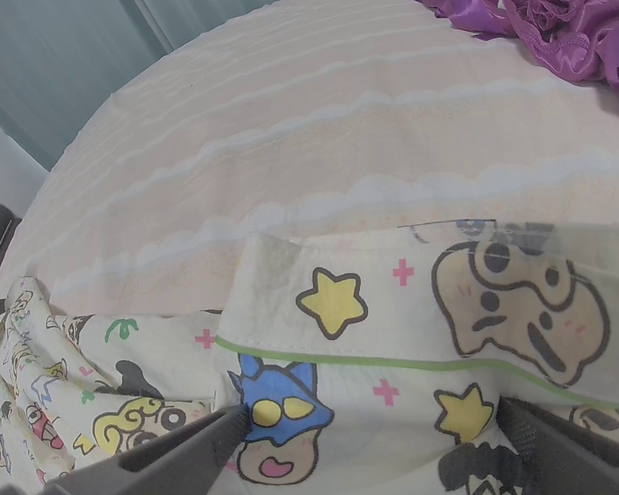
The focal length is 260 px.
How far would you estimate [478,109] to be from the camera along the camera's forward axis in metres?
0.12

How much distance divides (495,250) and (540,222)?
0.03 meters

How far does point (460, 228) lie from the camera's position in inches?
3.39

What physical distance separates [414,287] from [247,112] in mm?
191

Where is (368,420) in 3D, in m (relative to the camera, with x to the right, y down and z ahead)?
(0.016, 0.052, 0.067)

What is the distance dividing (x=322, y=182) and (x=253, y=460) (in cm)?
11.7

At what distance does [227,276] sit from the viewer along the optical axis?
0.383ft

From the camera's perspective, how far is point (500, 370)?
0.06m

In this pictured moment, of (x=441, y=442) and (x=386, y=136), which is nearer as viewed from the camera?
(x=441, y=442)

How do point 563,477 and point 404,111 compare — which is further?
point 404,111

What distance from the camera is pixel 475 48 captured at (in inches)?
6.30

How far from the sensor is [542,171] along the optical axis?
0.09 metres

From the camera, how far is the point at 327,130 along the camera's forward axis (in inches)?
5.77

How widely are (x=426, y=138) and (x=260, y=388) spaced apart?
130 millimetres

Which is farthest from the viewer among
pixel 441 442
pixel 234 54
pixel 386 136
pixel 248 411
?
pixel 234 54

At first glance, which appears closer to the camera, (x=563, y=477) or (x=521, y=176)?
(x=563, y=477)

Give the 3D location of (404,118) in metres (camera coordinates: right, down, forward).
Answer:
(0.049, -0.072, 0.131)

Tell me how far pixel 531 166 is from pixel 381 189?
70 mm

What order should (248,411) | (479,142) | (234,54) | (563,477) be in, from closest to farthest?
(563,477) → (248,411) → (479,142) → (234,54)

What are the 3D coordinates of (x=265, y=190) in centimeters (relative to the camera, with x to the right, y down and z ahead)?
(-2.3, -2.9, 13.7)

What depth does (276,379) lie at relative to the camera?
0.08 m

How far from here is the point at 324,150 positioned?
0.14m
